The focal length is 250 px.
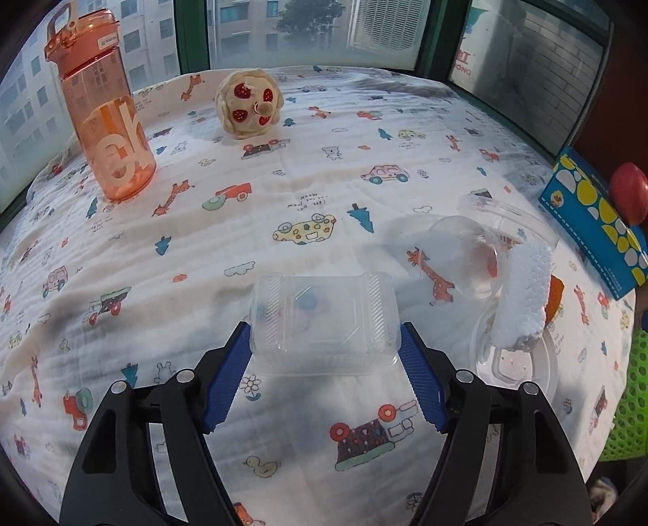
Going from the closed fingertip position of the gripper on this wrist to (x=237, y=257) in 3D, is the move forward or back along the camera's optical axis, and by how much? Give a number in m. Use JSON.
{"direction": "forward", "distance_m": 0.041}

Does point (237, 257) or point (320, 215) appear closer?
point (237, 257)

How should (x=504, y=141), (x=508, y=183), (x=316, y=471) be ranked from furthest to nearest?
(x=504, y=141), (x=508, y=183), (x=316, y=471)

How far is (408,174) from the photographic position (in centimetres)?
24.6

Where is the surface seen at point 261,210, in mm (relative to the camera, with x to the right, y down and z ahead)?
(-54, -42, 198)

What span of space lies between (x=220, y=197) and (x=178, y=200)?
0.146 ft

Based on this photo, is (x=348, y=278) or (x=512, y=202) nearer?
(x=348, y=278)

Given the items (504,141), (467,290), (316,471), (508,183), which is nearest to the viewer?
(316,471)

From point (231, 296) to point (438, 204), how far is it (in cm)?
20.1

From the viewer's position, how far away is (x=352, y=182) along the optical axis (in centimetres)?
22.8

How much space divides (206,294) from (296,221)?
89 mm

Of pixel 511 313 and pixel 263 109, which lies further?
pixel 263 109

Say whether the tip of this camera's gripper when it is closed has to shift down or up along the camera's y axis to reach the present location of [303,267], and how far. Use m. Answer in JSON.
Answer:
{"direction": "up", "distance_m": 0.031}

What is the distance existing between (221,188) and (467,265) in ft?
0.75

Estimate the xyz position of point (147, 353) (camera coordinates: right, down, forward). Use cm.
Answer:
(-11.8, 6.1, 12.6)

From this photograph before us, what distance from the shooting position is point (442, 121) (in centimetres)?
35.8

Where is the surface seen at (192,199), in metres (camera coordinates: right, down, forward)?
(-0.123, -0.057, 0.203)

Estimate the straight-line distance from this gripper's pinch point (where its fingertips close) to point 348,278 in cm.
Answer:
2.8

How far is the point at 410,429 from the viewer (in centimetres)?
11.6

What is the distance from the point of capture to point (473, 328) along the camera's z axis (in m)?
0.15

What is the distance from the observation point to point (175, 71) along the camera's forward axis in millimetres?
290

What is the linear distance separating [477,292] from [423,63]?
27.39 inches

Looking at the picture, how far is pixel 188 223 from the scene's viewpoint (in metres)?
0.19

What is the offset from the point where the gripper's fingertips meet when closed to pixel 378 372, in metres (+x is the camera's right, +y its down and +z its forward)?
(0.031, 0.030, 0.004)

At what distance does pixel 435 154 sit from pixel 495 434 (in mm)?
310

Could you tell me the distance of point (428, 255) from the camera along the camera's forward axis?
0.614ft

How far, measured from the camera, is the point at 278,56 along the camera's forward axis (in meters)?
0.37
